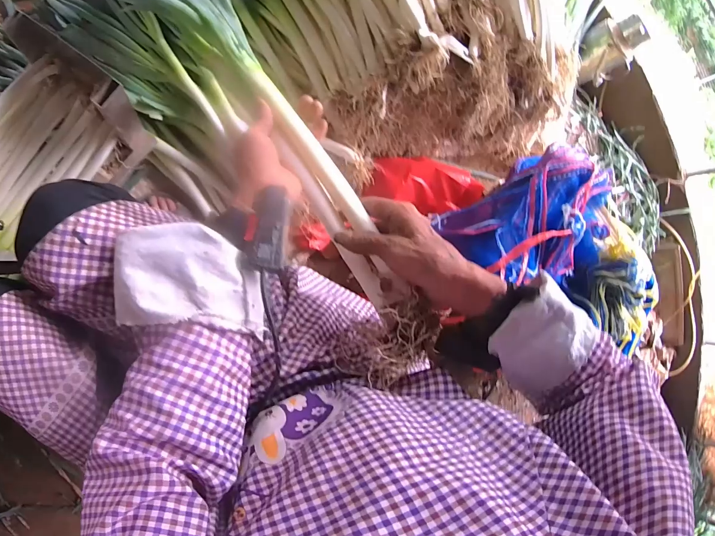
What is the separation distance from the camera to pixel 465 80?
1.917 feet

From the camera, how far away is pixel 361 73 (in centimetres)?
60.3

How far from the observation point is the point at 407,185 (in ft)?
2.71

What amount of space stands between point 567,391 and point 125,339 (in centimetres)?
42.6

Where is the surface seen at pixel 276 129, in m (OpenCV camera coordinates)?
(-0.086, -0.152, 0.377)

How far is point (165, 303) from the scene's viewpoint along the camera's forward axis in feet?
0.81

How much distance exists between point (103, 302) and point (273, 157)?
218 mm

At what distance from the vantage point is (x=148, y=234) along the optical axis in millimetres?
249

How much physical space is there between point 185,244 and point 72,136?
1.384 feet

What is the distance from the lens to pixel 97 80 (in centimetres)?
42.4

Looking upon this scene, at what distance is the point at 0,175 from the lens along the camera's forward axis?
1.234ft

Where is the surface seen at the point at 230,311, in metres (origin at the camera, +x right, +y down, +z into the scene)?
(-0.099, 0.035, 0.277)

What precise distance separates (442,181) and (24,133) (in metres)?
0.86

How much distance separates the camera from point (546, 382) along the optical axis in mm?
319

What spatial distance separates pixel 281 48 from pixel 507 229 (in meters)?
0.56

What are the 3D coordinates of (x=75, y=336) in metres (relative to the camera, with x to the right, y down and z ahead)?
(-0.262, 0.070, 0.270)

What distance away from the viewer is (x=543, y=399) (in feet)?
1.10
